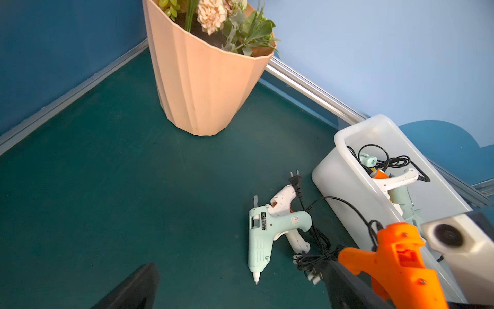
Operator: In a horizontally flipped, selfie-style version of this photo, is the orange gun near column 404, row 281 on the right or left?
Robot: left
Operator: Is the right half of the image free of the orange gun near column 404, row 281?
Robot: no
